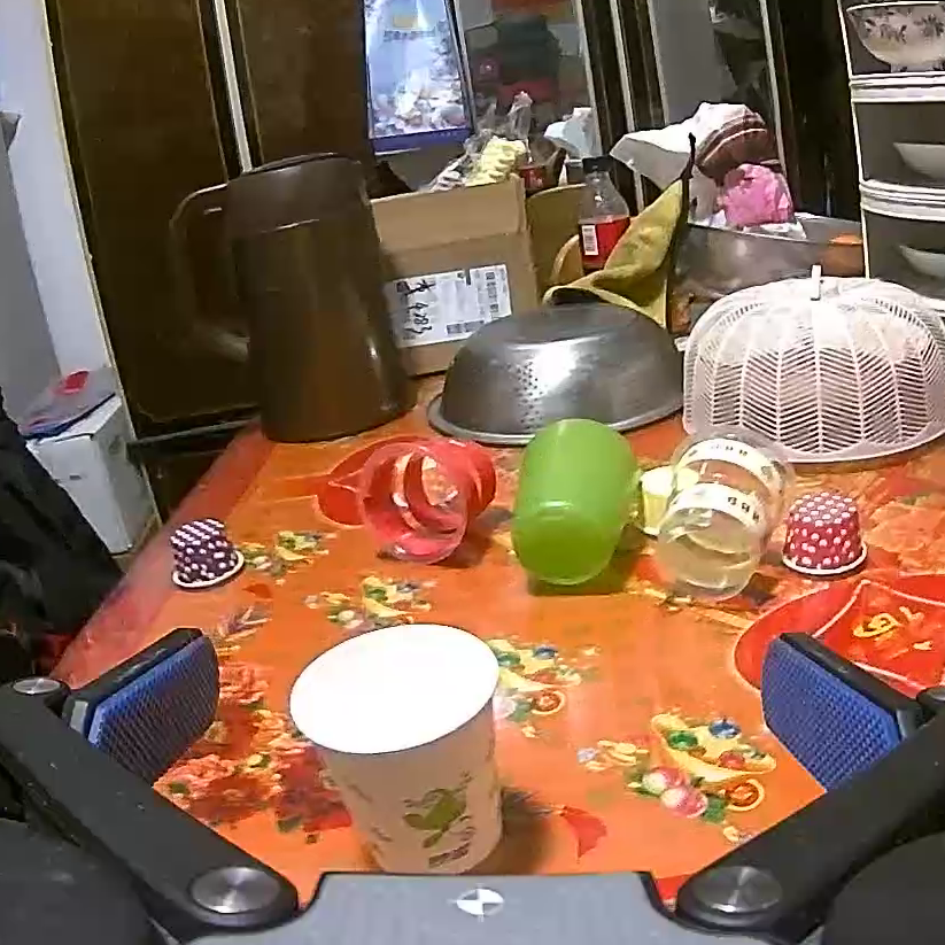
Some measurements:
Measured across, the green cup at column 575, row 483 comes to 0.06 m.
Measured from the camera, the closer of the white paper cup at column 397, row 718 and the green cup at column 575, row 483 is the white paper cup.
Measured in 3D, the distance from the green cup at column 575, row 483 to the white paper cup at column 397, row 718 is 0.22 m.
